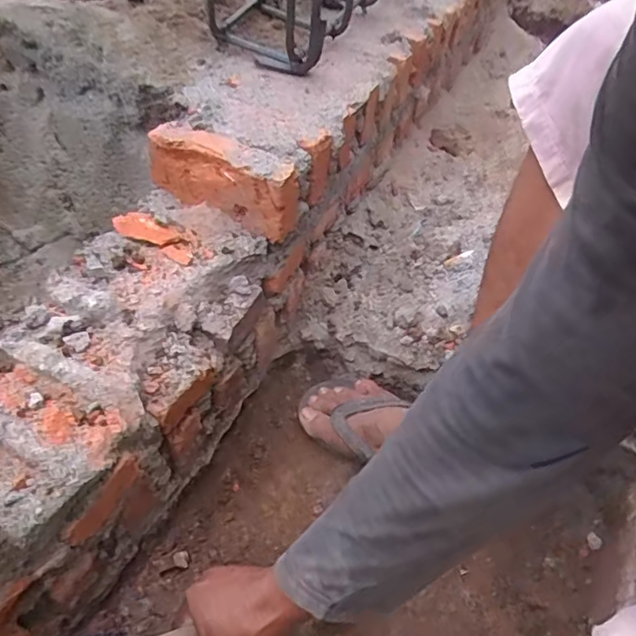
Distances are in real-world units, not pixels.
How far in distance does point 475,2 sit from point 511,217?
2.259ft

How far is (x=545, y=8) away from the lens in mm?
1684

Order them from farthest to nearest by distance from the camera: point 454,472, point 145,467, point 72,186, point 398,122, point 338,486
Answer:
point 398,122 → point 72,186 → point 338,486 → point 145,467 → point 454,472

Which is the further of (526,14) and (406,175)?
(526,14)

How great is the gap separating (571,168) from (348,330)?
0.331m

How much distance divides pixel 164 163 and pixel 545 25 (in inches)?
61.25

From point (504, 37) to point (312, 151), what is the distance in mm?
827

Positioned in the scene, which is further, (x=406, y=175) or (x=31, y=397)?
(x=406, y=175)

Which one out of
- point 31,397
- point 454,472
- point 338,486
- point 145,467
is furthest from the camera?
point 338,486

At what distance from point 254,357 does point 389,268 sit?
0.223 metres

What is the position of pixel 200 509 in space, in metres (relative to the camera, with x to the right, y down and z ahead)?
(-0.126, 0.205, 0.603)

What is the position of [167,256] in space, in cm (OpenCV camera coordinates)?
(-14.7, -6.0, 54.9)

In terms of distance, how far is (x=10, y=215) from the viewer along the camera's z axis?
30.48 inches

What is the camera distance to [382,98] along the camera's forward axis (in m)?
0.708

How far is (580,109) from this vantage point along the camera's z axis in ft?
1.362

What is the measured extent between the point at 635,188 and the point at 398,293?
18.86 inches

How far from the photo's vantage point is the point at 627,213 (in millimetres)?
240

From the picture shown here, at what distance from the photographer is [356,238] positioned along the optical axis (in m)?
0.753

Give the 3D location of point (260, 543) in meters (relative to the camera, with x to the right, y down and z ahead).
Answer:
(-0.060, 0.237, 0.593)

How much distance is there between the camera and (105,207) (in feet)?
2.340

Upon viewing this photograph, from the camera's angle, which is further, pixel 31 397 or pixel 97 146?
pixel 97 146

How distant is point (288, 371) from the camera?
724 millimetres

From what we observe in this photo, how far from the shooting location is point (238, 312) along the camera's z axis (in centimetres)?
55.4
